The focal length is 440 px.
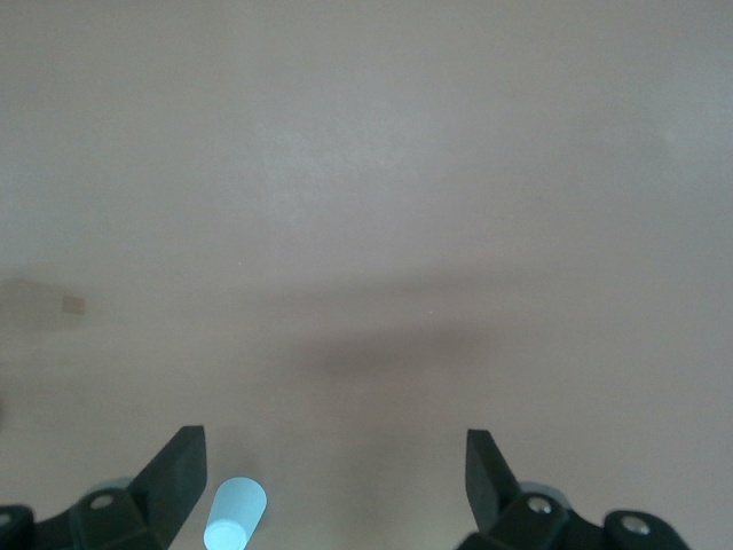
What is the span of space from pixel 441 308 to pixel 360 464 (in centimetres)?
26.1

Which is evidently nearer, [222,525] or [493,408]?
[222,525]

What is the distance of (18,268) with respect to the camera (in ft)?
1.956

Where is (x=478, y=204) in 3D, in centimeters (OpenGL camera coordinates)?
(14.7, 9.8, -60.0)

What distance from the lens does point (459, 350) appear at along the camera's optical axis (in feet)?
2.067

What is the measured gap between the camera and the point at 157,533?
0.124 metres

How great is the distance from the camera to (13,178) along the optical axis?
1.897 feet

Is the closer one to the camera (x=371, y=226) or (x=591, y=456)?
(x=371, y=226)

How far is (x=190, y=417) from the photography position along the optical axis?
0.635m

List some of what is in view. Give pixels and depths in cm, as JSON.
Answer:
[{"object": "light-blue cup", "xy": [235, 513], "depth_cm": 58.7}]

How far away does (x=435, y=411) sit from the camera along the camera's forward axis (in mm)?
643

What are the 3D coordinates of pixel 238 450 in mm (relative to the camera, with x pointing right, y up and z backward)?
(-191, -254, -644)

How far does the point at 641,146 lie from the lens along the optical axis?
594mm

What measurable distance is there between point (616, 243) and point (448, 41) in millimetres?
356

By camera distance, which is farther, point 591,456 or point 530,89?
point 591,456

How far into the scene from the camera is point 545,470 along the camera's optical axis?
662mm

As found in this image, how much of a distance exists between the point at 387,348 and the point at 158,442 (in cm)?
36.0

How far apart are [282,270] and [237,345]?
0.407 feet
